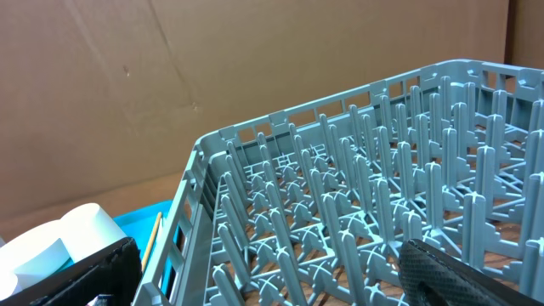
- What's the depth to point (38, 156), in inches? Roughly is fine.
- 25 in
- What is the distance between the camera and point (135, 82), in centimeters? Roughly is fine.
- 56 cm
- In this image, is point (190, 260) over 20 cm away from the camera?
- yes
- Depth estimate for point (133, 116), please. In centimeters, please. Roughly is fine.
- 59 cm
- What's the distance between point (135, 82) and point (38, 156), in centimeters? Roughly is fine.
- 30 cm
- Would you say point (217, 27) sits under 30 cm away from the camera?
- no
